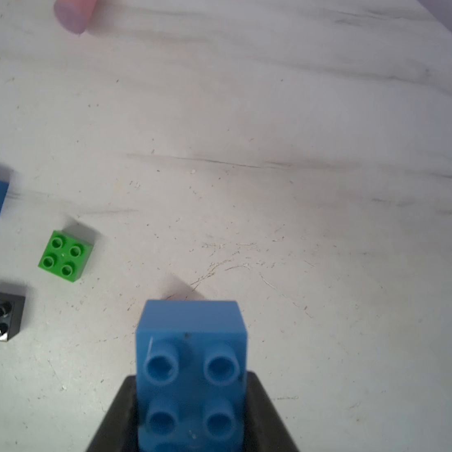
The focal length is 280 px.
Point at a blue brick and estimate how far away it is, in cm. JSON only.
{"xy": [190, 336], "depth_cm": 7.5}
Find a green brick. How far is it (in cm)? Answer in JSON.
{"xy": [67, 253], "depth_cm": 23.4}
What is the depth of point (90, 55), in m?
0.254
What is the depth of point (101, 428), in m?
0.070
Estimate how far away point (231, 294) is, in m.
0.270
